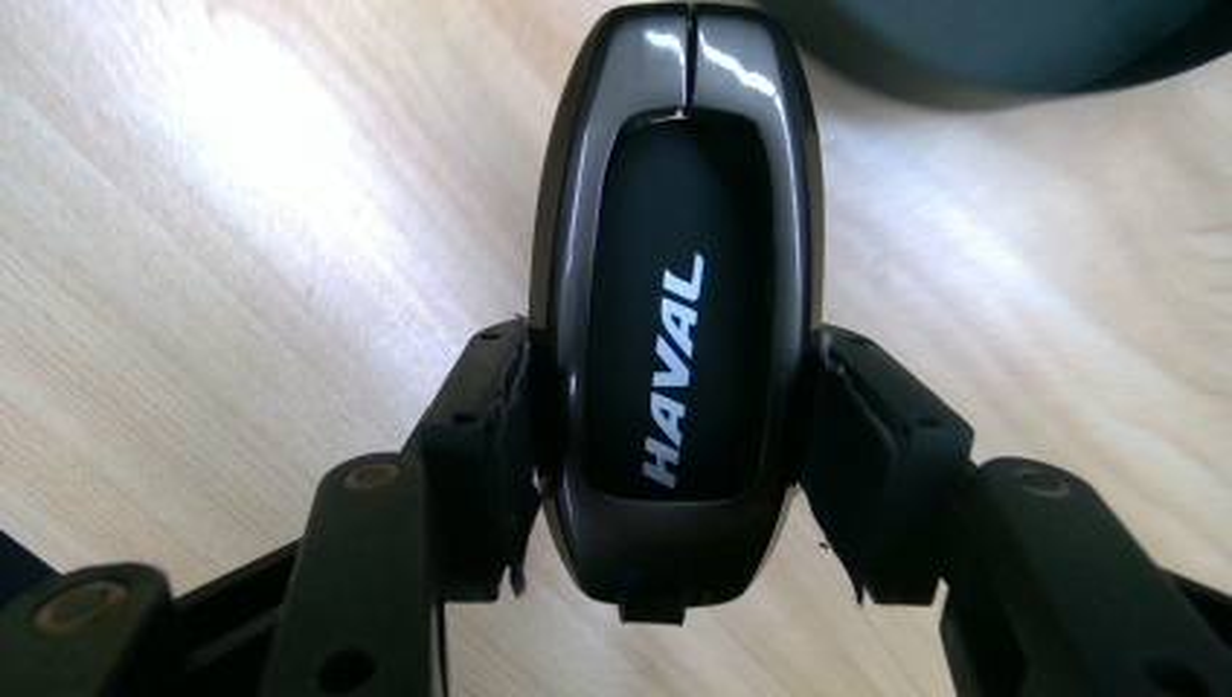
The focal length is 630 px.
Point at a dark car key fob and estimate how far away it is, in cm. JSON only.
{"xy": [678, 225], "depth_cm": 7.8}
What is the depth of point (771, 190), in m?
0.076
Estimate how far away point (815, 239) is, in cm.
7.8
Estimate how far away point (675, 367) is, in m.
0.080
